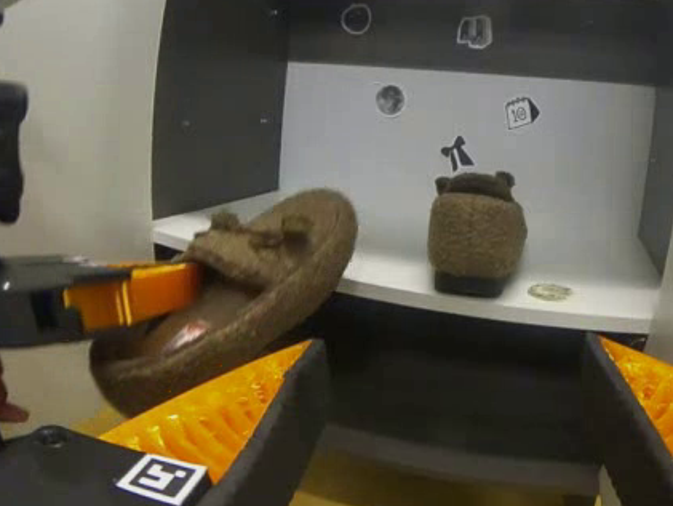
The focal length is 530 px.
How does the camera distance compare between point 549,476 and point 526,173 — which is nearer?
point 549,476

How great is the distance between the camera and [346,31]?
24.09 inches

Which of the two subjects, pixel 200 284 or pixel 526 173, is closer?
pixel 200 284

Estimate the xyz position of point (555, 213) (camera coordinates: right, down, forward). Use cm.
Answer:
(26.7, -4.8, 58.5)

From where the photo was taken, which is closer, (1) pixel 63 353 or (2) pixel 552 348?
(1) pixel 63 353

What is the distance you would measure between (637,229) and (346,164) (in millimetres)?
388

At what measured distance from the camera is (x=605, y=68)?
0.503 m

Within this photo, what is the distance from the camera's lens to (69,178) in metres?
0.393

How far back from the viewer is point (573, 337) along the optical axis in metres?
0.609

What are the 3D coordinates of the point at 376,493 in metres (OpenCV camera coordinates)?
(0.026, 0.316, 0.530)

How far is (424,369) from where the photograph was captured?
0.600 metres

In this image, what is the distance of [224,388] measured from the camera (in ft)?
0.438

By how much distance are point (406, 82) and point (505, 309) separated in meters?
0.377

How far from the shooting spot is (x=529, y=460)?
1.404 feet

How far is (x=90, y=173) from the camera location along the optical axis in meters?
0.413

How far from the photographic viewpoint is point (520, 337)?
64.4 centimetres

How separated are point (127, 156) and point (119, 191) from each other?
3.7cm

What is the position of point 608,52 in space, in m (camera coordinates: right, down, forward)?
(0.317, -0.261, 0.494)

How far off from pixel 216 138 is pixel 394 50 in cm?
25.6

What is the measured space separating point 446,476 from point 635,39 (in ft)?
1.901

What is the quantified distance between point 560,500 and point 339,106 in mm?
622
